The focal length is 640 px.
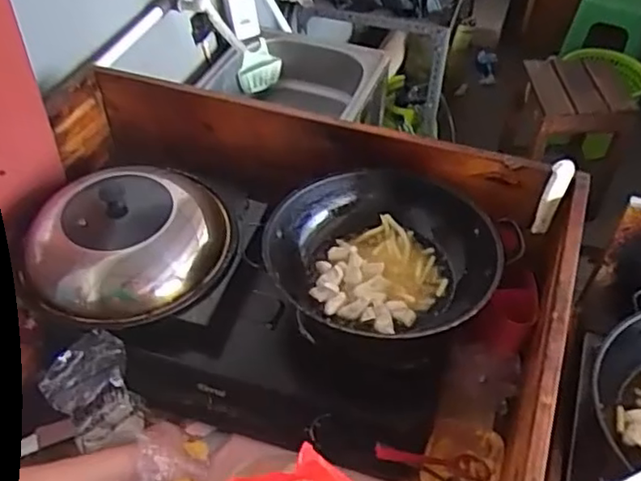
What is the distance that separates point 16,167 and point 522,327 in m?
0.788

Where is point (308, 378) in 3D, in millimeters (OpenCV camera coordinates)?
(-17, 204, 947)

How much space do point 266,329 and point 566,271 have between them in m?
0.423

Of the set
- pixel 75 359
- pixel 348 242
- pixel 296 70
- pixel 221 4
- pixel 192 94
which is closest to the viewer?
pixel 75 359

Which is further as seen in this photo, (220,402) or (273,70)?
(273,70)

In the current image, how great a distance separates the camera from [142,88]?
1.140 m

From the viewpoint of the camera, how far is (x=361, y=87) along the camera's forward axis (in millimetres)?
1697

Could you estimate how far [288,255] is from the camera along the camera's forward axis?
0.927 meters

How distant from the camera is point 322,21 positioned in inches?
81.05

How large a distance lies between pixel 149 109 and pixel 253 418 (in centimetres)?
59.2

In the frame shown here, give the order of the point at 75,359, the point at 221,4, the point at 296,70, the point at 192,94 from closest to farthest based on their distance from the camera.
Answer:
1. the point at 75,359
2. the point at 192,94
3. the point at 221,4
4. the point at 296,70

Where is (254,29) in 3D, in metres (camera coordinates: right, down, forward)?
(-0.187, -0.598, 1.821)

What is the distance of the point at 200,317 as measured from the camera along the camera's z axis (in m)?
0.896

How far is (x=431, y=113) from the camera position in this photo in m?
2.130

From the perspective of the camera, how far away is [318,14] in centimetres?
204.1

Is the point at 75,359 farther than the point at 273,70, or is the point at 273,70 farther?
the point at 273,70

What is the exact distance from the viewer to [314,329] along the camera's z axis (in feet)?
2.937

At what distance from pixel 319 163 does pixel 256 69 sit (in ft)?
2.702

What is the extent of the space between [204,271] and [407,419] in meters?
0.363

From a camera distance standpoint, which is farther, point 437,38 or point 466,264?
point 437,38

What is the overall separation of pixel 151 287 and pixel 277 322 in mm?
189

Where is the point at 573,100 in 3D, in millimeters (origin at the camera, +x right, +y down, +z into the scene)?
(794, -438, 2013)

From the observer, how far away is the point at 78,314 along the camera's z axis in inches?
34.94
